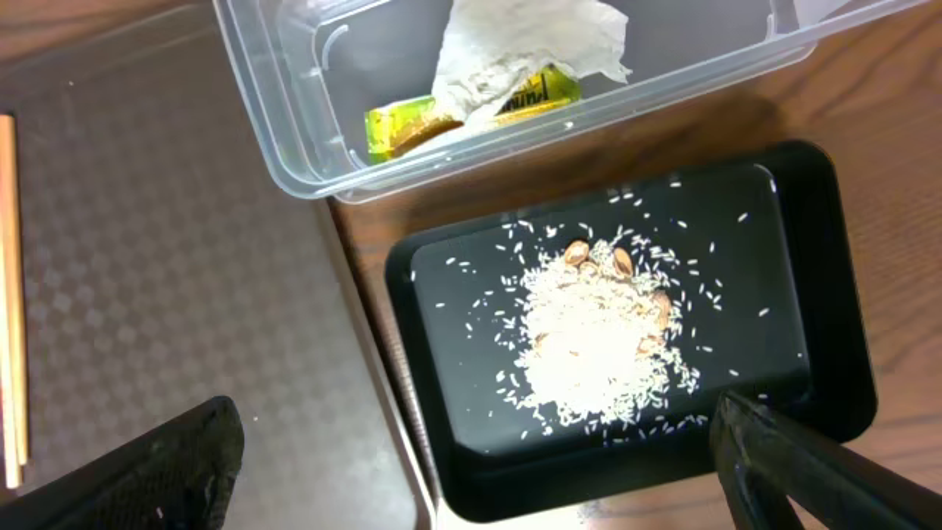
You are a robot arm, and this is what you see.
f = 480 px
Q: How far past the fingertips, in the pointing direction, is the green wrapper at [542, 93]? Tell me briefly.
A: 24.1 cm ahead.
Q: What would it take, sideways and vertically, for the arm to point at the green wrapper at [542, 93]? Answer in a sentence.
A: Shift it 4.5 cm right and 4.4 cm up.
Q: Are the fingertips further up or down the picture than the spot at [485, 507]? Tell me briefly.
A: In the picture, the fingertips appear further up.
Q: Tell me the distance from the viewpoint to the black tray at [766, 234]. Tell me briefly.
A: Roughly 31.8 cm from the viewpoint.
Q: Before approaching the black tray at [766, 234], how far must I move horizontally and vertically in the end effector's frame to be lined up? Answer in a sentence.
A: Shift 19.9 cm right and 4.4 cm down.
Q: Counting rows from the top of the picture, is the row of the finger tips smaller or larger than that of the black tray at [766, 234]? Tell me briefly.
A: The row number is larger for the finger tips.
